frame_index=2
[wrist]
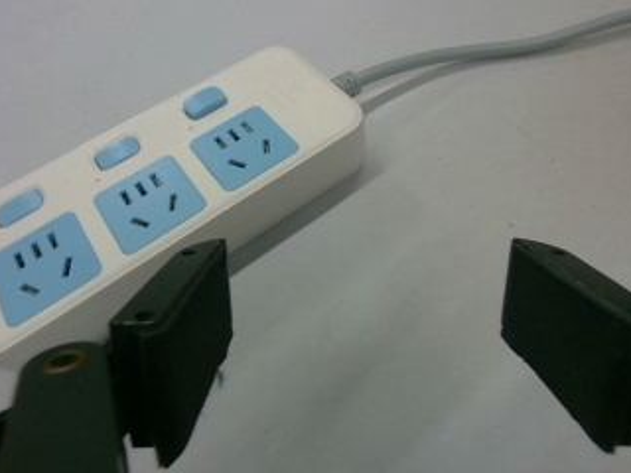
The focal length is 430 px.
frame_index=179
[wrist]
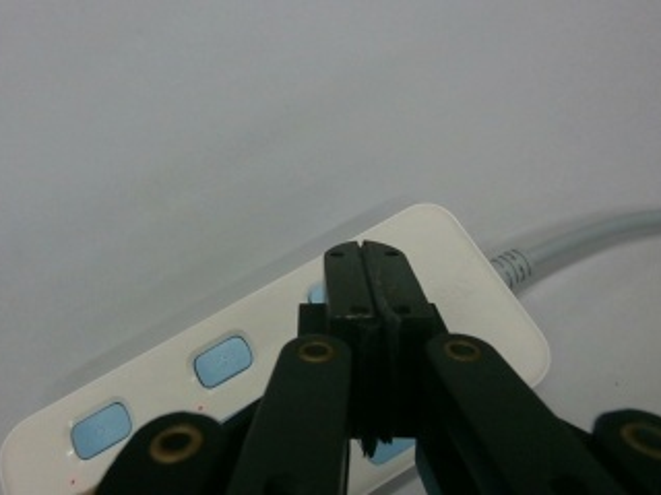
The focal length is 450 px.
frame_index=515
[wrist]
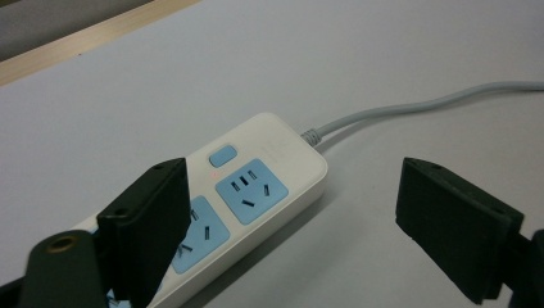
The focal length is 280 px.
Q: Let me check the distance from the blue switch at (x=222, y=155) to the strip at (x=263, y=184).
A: 0.035m.
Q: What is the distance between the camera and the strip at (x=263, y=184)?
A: 0.172m.
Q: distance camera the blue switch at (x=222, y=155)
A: 0.186m.
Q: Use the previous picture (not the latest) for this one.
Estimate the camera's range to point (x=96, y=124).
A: 0.213m.
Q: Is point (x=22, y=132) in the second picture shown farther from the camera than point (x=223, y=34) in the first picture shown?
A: No.
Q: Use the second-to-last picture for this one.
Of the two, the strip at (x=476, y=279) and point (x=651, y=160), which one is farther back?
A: Point (x=651, y=160).
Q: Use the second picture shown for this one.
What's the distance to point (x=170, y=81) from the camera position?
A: 0.221m.
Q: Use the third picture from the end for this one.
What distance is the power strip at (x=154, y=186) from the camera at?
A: 0.168m.
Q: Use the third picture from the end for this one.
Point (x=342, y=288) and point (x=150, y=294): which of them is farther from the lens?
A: Point (x=342, y=288).
